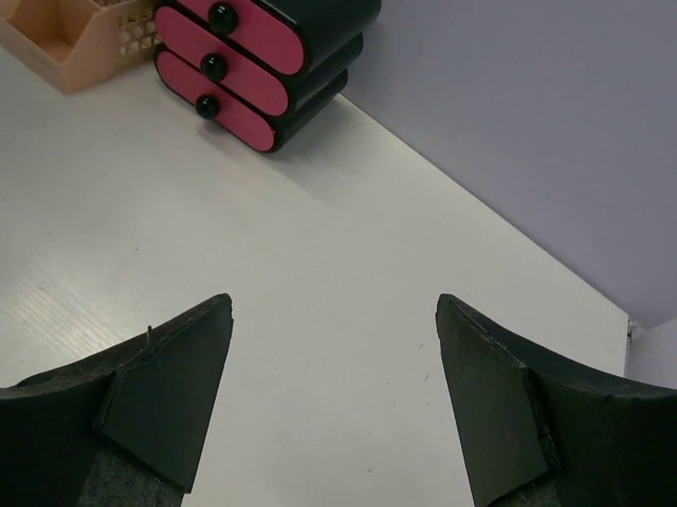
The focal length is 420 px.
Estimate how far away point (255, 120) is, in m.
0.503
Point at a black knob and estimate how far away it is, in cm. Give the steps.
Pixel: (224, 20)
Endpoints: (208, 19), (238, 19)
Span in the image = 238 - 208 = 30 px
Actual span ≈ 3.0 cm
Distance from the camera = focal length * actual span / span in the image = 420 * 3.0 / 30 = 42.0 cm
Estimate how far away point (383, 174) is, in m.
0.615
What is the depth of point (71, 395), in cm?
6.5
